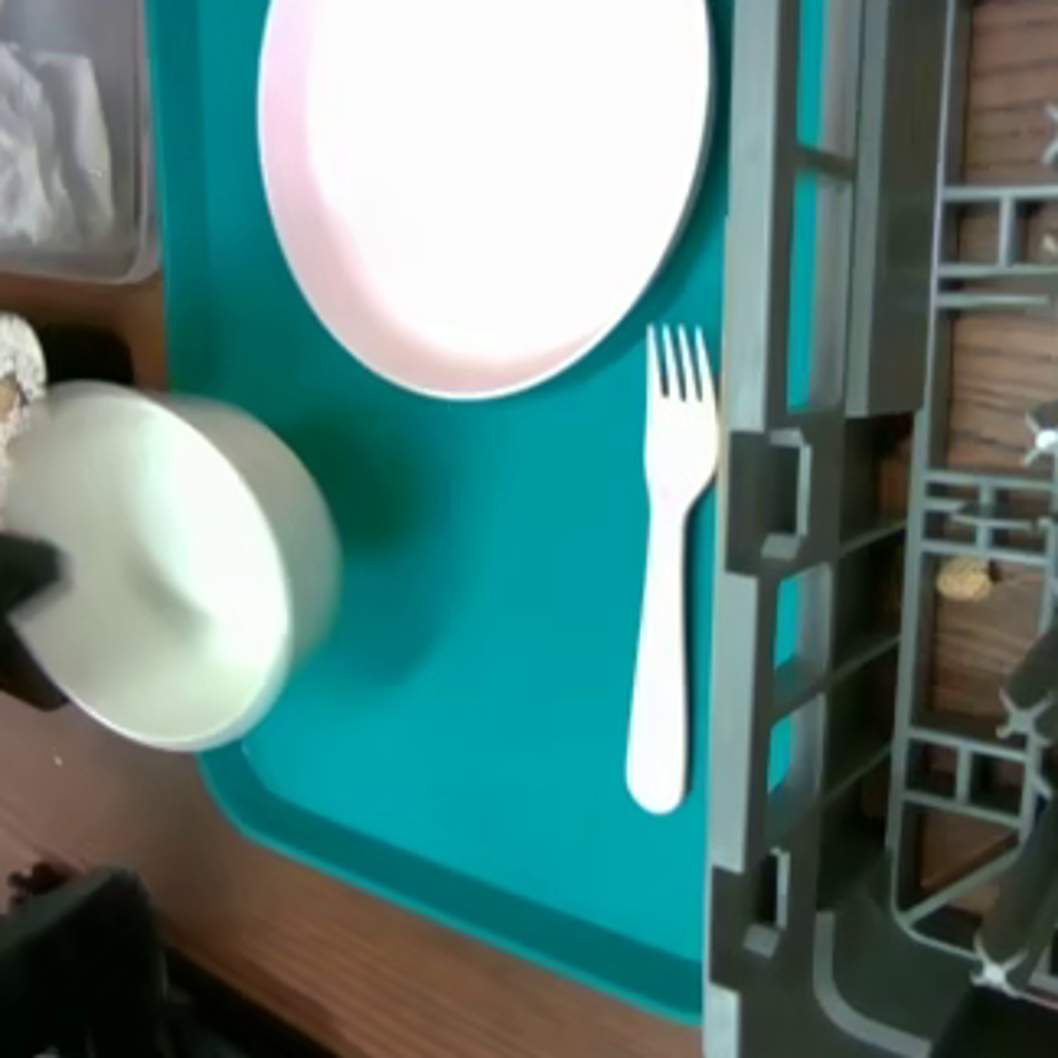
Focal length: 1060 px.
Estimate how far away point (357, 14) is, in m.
0.37
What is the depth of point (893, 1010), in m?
0.27
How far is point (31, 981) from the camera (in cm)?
7.6
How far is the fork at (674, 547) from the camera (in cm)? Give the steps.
Actual size ~ 15.7 cm
Edge pixels: (662, 812), (685, 329)
Size in pixels = sqrt((685 - 662)**2 + (812 - 329)**2) = 484 px
Distance from the camera = focal length * actual size / size in pixels = 1060 * 15.7 / 484 = 34.4 cm
